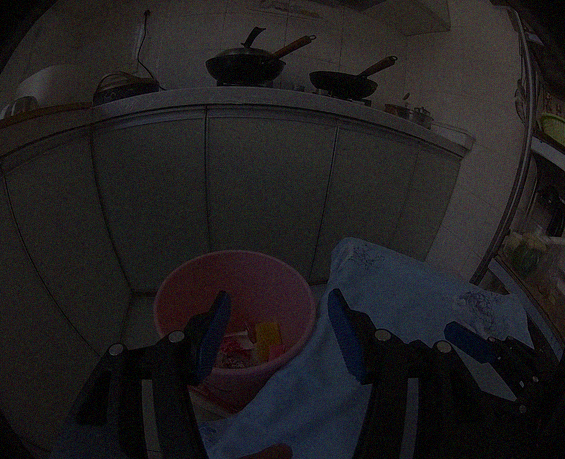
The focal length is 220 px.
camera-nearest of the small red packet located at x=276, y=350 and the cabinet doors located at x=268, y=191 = The small red packet.
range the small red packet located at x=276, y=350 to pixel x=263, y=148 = 21 in.
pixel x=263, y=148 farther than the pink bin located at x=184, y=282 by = 11 in.
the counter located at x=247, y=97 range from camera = 19 in.
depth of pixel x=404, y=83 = 40 in.
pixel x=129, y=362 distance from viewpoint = 2 in.
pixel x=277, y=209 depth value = 28 in.
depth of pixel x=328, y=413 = 6 in.
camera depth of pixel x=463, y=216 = 32 in.
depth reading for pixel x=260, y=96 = 19 in.
